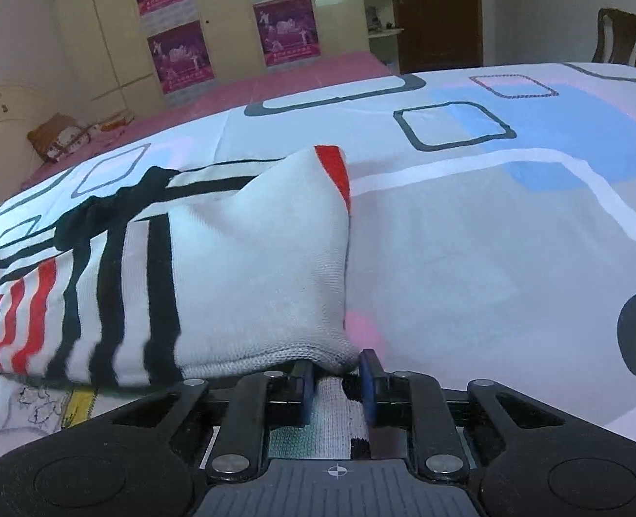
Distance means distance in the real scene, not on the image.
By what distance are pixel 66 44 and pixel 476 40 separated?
3.249 metres

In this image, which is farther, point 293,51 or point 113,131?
point 293,51

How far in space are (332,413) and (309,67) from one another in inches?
73.49

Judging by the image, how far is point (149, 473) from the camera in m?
0.049

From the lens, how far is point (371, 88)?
1.479ft

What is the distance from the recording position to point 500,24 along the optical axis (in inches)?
90.67

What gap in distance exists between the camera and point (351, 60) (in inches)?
64.36

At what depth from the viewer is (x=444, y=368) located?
140 mm

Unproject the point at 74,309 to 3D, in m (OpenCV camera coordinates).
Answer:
(-0.158, 0.031, 0.196)

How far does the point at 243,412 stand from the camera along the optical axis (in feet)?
0.244

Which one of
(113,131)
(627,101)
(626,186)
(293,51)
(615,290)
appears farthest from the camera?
(293,51)

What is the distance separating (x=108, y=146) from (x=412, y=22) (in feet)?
7.854

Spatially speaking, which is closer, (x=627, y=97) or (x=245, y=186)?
(x=245, y=186)

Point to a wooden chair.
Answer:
(620, 35)

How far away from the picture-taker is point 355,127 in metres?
0.345

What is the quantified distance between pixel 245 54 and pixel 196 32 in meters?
0.371

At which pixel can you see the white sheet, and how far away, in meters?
(508, 251), 0.183 meters

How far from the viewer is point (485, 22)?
242.8 centimetres

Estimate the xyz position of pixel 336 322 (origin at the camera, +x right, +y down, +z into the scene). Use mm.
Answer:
(8, 28, 157)
